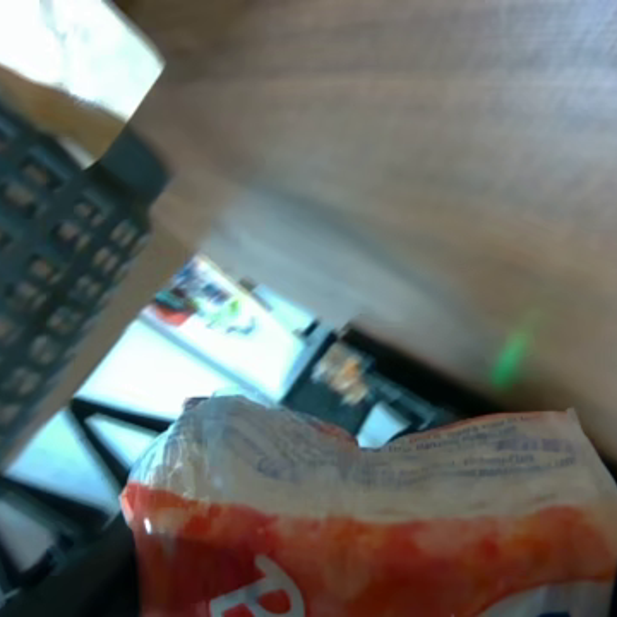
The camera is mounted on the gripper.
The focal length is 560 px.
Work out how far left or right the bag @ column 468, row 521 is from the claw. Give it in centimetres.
With respect to the gripper tips, the lateral displacement of the bag is 1.2 centimeters to the right.
